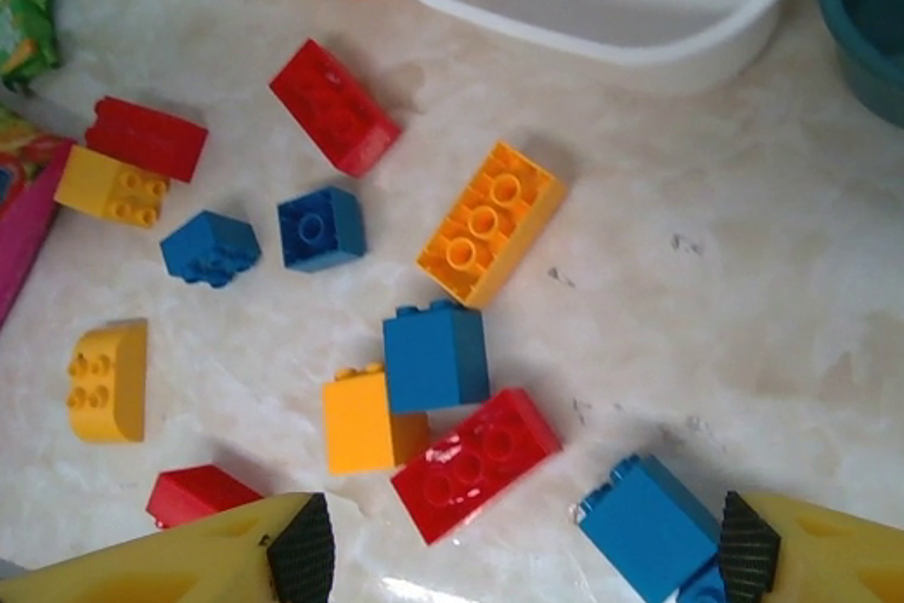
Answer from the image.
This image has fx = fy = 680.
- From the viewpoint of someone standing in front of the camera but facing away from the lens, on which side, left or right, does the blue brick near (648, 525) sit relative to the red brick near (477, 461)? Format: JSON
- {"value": "right"}
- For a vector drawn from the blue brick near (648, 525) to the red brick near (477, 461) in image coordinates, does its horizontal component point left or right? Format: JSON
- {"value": "left"}
